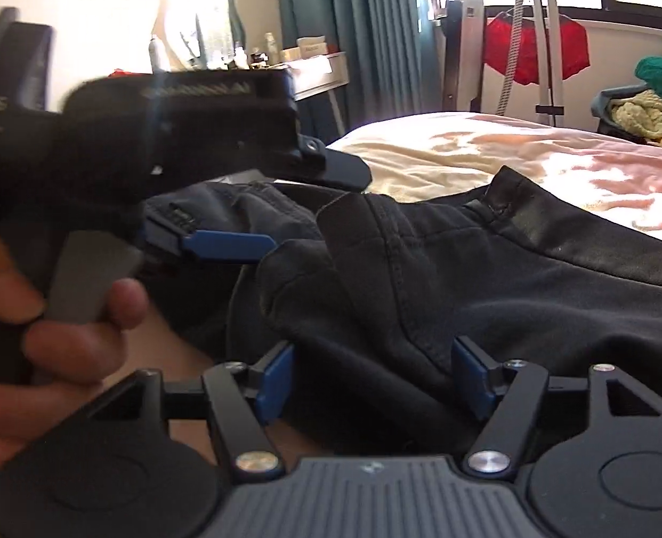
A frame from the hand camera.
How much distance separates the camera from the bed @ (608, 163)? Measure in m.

roughly 0.421 meters

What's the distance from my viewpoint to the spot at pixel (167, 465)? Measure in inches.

roughly 2.2 inches

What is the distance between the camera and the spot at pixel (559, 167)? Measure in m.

roughly 0.435 meters

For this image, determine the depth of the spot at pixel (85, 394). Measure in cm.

roughly 10.7 centimeters

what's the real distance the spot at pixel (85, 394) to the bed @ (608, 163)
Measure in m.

roughly 0.575 meters

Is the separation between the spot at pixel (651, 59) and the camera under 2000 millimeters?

yes

